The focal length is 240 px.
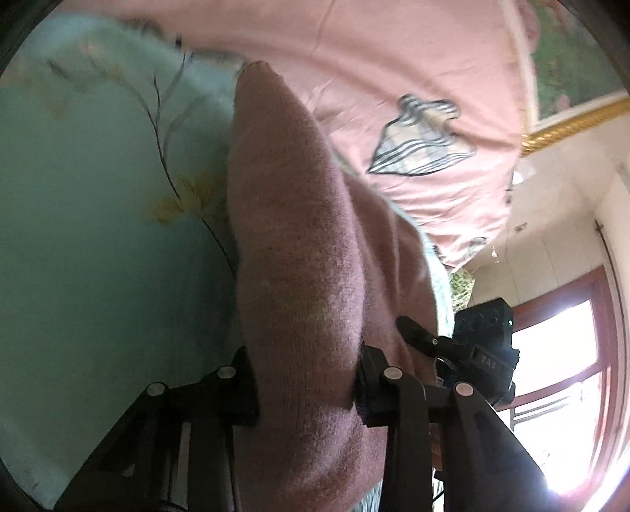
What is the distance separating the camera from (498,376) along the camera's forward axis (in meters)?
0.148

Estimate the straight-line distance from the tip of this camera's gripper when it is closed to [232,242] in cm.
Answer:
7.6

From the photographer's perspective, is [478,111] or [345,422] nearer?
[345,422]

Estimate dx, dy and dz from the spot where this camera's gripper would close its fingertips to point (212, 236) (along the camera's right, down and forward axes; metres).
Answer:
(-0.061, -0.053, 0.014)

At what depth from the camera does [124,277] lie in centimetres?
9.8

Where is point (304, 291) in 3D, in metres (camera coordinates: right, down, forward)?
(-0.002, 0.008, 0.079)

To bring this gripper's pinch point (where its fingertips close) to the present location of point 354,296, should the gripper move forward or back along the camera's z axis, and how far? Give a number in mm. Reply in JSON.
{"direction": "back", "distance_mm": 40}

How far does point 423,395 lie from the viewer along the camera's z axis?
0.066 meters

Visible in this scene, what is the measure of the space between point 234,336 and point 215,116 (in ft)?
0.535

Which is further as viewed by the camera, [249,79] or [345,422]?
[249,79]

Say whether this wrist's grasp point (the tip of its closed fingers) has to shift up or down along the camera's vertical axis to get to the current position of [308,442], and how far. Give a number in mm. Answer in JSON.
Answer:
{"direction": "down", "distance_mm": 26}

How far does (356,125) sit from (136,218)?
261 mm

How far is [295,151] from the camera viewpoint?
9.3 cm

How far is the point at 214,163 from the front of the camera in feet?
0.500

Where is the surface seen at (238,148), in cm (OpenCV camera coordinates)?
(-3.4, -5.6, 10.2)

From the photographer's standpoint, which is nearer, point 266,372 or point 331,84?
point 266,372

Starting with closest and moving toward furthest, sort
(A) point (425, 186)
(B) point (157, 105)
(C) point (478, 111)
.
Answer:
(B) point (157, 105) → (C) point (478, 111) → (A) point (425, 186)

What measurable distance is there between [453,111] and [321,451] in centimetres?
37.7

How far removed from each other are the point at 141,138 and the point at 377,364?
182 millimetres

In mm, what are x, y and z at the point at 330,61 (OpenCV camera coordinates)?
(19, -196, 172)

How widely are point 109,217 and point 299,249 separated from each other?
10.7cm

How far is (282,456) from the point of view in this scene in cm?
6.6

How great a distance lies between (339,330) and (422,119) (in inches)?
11.98

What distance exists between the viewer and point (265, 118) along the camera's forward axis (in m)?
0.097

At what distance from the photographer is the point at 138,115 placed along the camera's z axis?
4.32 inches

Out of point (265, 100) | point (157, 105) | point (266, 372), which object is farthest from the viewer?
point (157, 105)

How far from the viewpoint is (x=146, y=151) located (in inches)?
4.55
